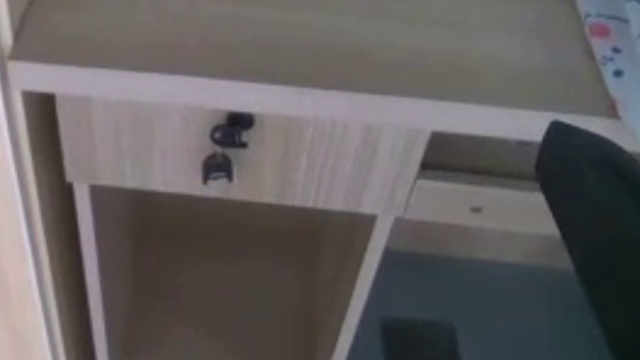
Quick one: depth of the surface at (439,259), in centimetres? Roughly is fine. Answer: about 122 cm
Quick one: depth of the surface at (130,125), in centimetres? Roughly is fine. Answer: about 57 cm
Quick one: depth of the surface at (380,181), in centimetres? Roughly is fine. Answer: about 62 cm
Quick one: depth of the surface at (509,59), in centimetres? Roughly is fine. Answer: about 59 cm
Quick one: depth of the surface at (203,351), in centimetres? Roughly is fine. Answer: about 96 cm
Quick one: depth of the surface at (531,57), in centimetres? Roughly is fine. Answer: about 60 cm
